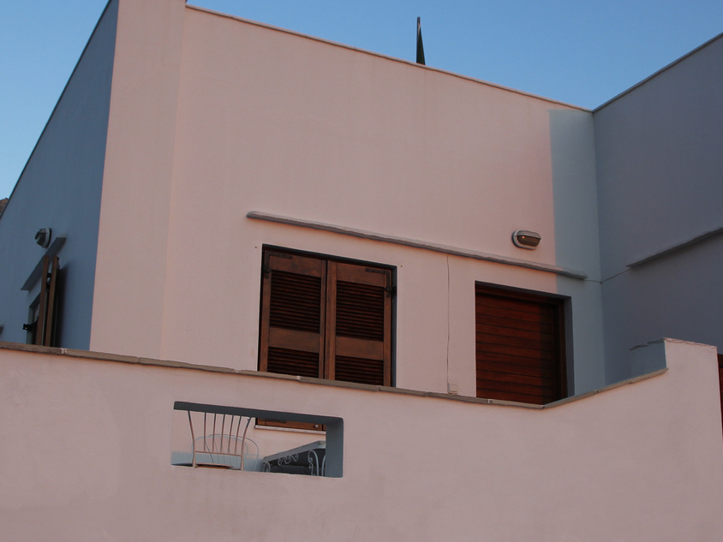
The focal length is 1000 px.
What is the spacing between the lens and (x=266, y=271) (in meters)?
8.14

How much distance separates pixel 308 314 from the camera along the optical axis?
8.21 meters

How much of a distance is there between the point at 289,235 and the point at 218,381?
10.9ft

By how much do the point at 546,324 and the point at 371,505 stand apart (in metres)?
4.61

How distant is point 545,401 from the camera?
916cm

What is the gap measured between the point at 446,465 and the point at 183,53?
14.4ft

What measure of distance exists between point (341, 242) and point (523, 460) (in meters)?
3.31

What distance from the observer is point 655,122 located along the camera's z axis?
927 centimetres

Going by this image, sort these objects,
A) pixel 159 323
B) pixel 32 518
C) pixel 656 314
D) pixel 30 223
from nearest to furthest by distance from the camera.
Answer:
pixel 32 518, pixel 159 323, pixel 656 314, pixel 30 223

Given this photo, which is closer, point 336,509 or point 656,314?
point 336,509

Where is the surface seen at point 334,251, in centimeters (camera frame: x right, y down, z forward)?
(-23, -16, 842)

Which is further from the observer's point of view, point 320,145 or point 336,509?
point 320,145

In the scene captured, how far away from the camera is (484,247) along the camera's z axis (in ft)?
29.7

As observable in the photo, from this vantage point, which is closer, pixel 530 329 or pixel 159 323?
pixel 159 323

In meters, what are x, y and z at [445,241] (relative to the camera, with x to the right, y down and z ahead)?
(0.74, -0.25, 8.87)

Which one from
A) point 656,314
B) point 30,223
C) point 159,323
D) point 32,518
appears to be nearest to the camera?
point 32,518

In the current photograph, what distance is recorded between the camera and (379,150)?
8.84m

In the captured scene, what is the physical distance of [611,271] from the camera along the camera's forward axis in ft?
31.0

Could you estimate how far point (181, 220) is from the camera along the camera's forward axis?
7.80 meters

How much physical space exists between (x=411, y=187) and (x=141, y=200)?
2.52 m

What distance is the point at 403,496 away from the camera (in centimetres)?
525

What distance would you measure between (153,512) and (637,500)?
9.78ft

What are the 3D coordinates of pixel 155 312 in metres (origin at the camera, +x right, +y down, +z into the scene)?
(-1.52, 0.31, 7.31)
